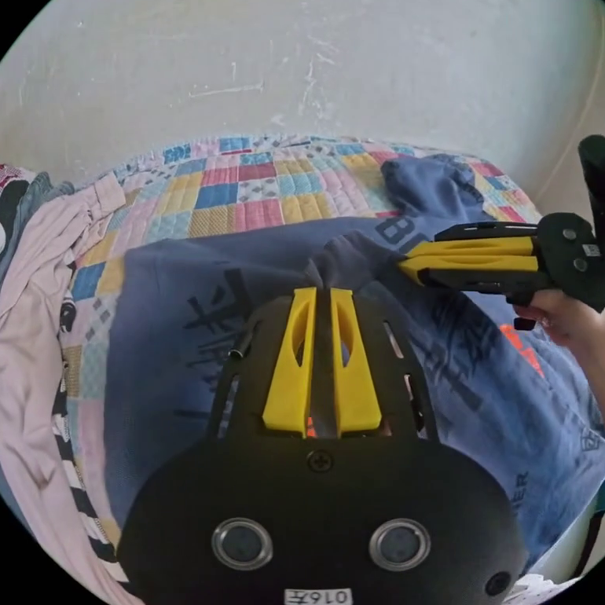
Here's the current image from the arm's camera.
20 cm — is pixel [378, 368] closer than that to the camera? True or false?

True.

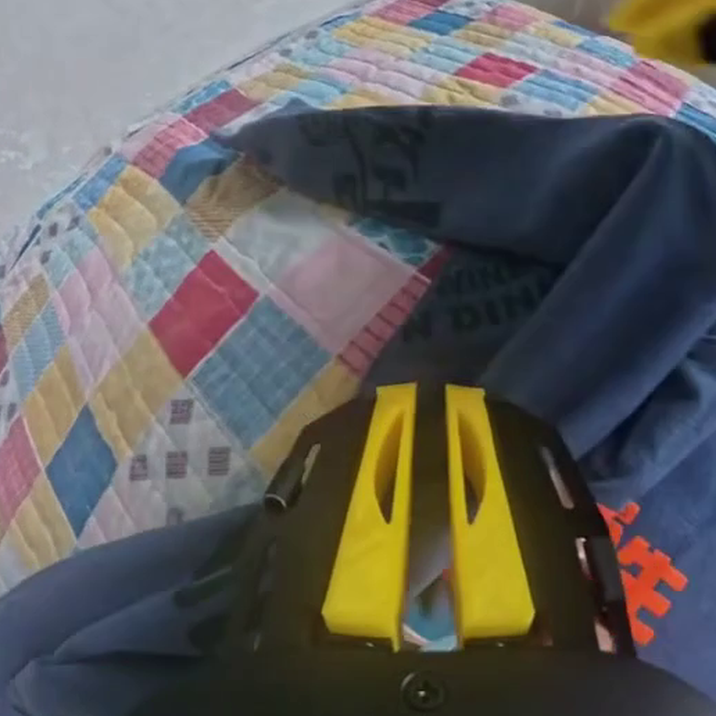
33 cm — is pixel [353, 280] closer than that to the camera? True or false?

True.

